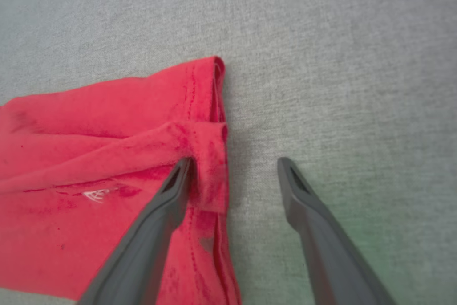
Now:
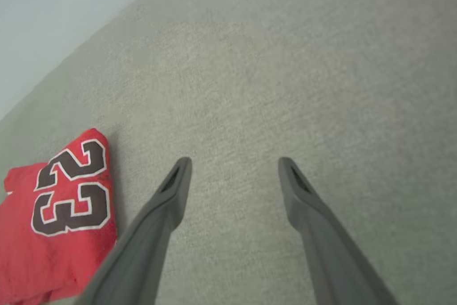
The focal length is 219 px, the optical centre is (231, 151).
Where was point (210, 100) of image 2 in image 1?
[274, 60]
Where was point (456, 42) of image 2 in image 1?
out of view
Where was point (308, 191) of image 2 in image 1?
on the gripper
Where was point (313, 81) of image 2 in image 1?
out of view
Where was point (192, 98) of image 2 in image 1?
[243, 49]
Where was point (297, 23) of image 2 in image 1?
out of view
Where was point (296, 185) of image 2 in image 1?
on the gripper
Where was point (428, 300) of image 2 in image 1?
out of view
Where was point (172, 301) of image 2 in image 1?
out of view
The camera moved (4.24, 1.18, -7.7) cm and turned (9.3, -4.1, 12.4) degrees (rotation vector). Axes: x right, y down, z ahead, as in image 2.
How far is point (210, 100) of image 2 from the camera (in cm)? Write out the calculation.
Same point in image 1: (274, 60)
Lens distortion: small
Without the rotation = (274, 60) rotated by (-9.3, 4.1, -12.4) degrees = (271, 90)
Parallax in x = 271 - 210 = 61 px
Pixels from centre = 271 - 231 = 40 px
Depth = (focal length · move right - pixels from centre · move ahead) / parallax = (219 · 4.24 - 40 · (-7.7)) / 61 = (928.56 - (-308)) / 61 = 1236.56 / 61 = 20.3 cm
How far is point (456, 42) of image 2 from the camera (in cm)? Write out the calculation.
Same point in image 1: out of view, so can't triangulate
Depth ≈ 13.1 cm
